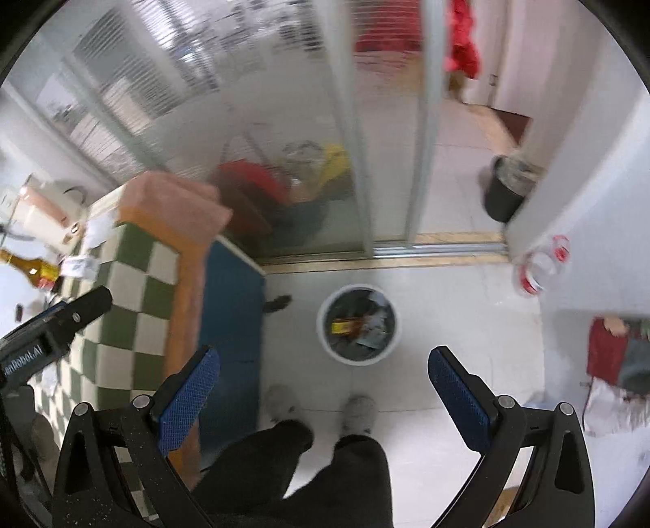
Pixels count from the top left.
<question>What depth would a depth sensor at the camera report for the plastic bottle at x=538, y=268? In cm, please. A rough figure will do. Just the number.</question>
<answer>73</answer>
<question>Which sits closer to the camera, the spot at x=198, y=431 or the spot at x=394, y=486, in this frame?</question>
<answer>spot at x=198, y=431</answer>
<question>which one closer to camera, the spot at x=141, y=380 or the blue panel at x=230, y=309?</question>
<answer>spot at x=141, y=380</answer>
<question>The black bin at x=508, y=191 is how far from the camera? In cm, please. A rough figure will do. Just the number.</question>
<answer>80</answer>
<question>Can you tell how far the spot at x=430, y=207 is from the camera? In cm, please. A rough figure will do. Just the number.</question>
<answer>111</answer>
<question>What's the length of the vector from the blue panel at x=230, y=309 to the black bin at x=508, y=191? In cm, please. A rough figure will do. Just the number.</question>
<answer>117</answer>
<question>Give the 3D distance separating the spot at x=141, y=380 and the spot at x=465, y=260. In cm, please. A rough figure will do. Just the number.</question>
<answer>120</answer>
